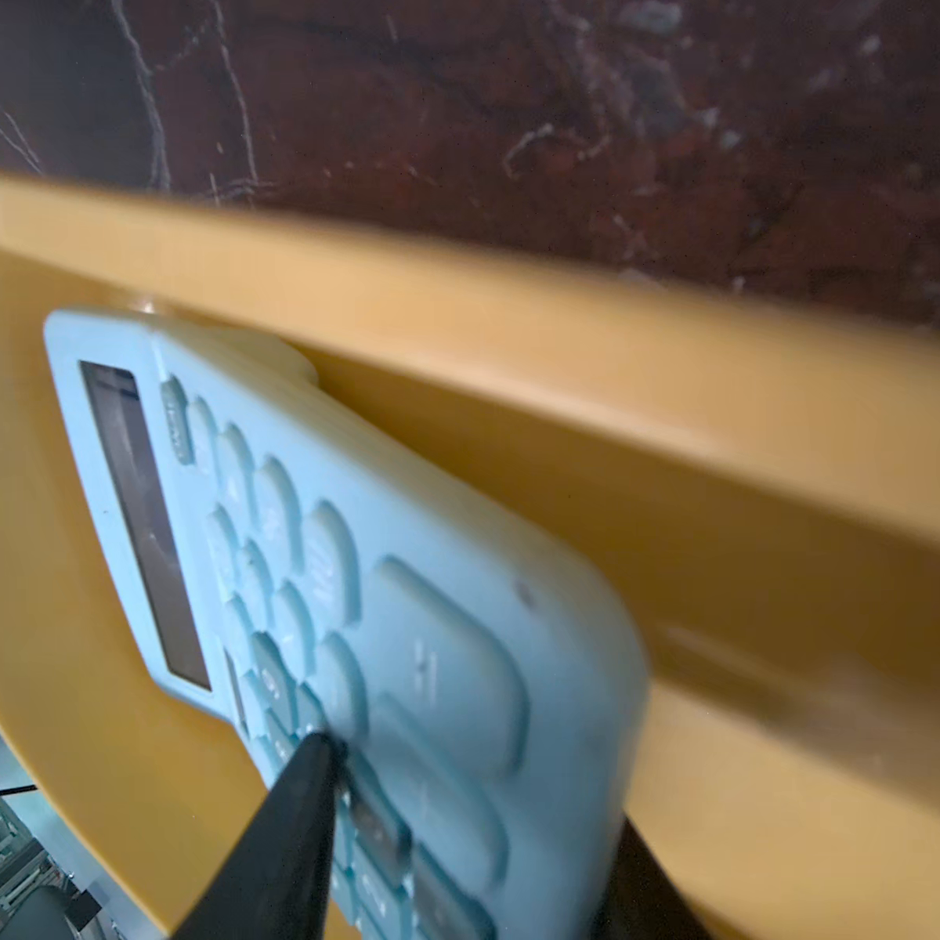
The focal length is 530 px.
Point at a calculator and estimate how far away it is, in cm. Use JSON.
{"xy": [342, 598], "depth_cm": 7.5}
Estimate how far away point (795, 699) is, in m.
0.085
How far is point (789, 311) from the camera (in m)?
0.074
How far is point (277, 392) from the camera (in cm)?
8.8
